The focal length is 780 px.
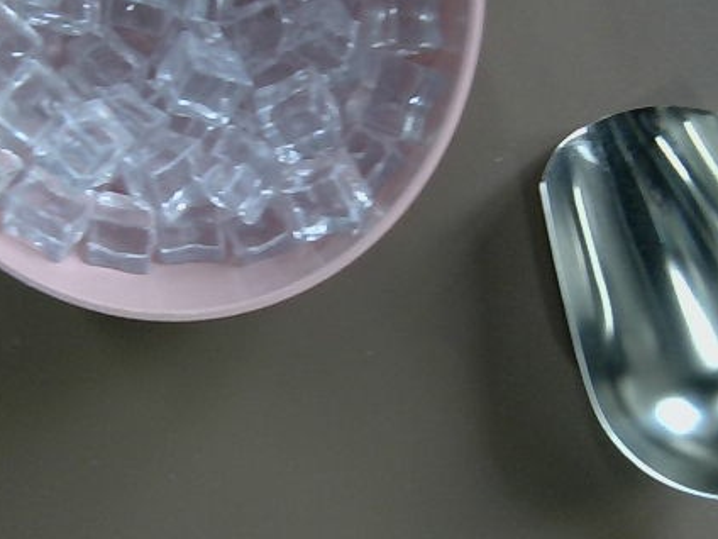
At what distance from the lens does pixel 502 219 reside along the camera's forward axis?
12.74 inches

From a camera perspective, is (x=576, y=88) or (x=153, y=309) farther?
(x=576, y=88)

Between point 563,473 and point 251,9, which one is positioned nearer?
point 251,9

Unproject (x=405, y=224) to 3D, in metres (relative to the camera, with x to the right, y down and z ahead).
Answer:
(0.019, -0.019, 0.328)

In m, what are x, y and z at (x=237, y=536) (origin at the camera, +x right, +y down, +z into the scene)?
(-0.056, 0.124, 0.360)

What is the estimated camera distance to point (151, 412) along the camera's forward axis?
0.353 meters

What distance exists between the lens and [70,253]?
0.916 ft

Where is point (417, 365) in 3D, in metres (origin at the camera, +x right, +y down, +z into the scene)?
(0.025, 0.041, 0.338)

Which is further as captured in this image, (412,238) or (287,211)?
(412,238)

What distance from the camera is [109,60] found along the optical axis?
305mm

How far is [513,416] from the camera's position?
0.339m

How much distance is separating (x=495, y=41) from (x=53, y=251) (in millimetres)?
186

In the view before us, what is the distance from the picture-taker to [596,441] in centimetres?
33.7

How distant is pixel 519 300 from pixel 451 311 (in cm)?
2.8

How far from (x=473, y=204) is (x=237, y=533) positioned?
184 millimetres

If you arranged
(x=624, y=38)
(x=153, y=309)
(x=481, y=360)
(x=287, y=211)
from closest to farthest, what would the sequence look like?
(x=153, y=309) < (x=287, y=211) < (x=624, y=38) < (x=481, y=360)

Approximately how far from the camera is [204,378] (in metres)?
0.348

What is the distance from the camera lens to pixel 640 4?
306 mm

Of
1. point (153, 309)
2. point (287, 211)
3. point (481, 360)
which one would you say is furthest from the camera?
point (481, 360)

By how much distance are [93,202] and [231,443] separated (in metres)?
0.129

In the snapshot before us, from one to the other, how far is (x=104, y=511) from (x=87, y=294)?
15.3cm

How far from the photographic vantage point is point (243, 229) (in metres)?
0.288
